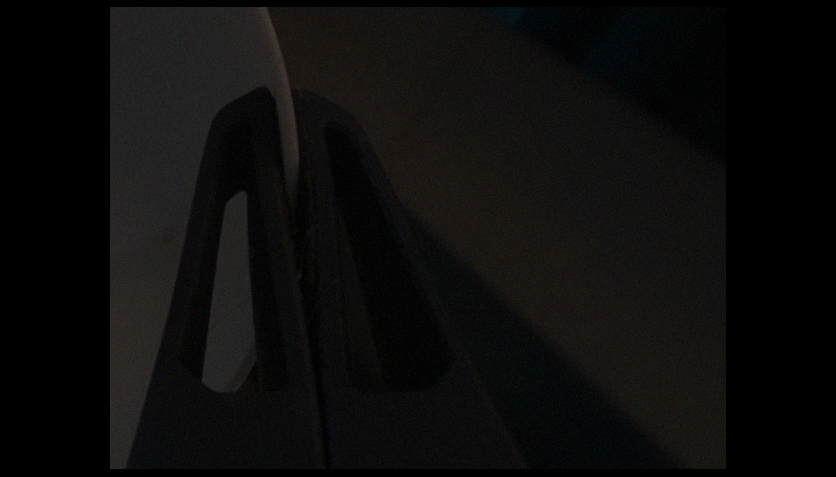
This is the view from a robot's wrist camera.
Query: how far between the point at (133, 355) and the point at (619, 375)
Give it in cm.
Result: 59cm
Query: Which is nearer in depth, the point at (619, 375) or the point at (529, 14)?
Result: the point at (529, 14)
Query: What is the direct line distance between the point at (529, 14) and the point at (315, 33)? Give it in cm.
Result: 35cm
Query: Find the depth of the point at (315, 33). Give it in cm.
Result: 90cm
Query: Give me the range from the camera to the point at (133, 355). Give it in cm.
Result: 17cm
